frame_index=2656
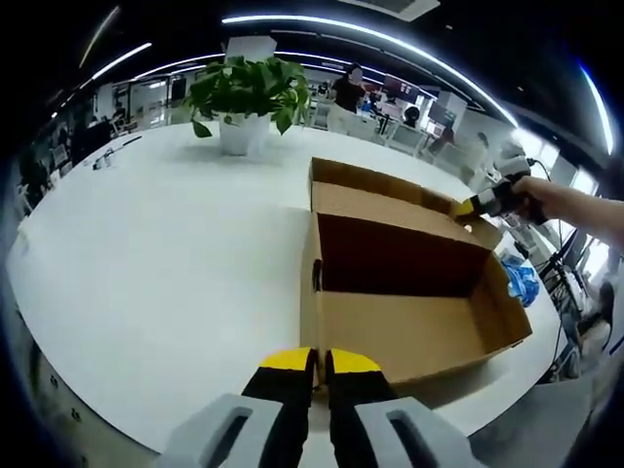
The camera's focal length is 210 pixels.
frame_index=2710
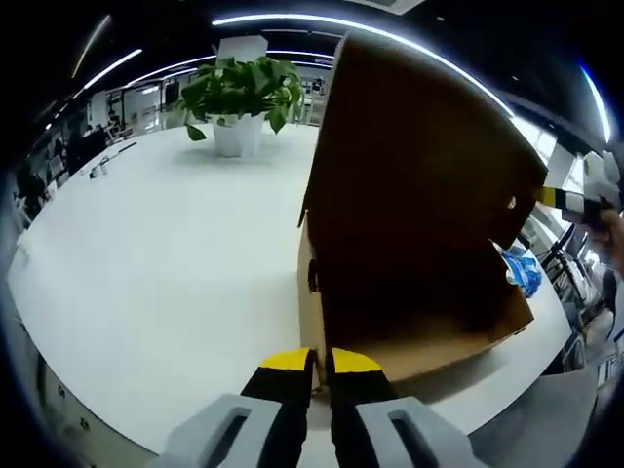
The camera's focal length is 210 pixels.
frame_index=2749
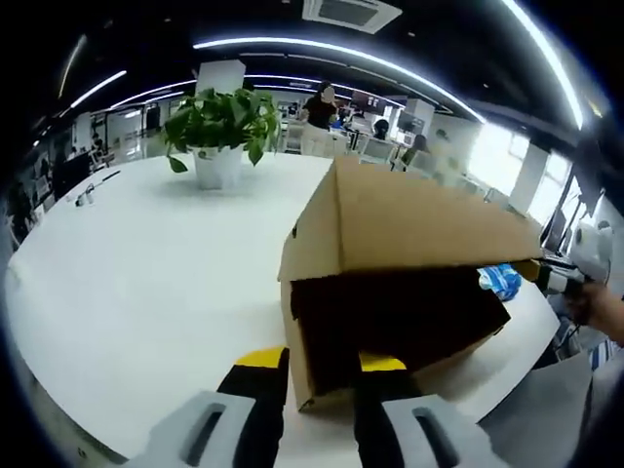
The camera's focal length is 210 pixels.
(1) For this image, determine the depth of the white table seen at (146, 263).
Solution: 25.7 cm
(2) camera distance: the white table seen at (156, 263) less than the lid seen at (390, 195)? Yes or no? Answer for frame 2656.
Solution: Yes
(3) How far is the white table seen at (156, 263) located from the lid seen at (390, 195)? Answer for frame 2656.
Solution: 38.4 cm
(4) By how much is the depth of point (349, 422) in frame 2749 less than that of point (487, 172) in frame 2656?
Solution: 294.4 cm
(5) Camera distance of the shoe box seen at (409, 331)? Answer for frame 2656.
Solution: 21.5 cm
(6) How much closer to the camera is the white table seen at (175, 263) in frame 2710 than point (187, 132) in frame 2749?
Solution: 11.0 cm
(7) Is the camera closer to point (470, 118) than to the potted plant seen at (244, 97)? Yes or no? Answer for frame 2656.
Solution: No
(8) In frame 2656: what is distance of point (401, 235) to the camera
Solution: 21.2 cm
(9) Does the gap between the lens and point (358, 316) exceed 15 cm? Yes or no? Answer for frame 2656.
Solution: Yes
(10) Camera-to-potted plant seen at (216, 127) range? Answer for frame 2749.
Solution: 35.7 cm
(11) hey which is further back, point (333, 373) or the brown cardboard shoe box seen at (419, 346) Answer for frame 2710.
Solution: The brown cardboard shoe box seen at (419, 346)
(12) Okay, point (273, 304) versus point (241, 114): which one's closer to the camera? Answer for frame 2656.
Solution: Point (273, 304)
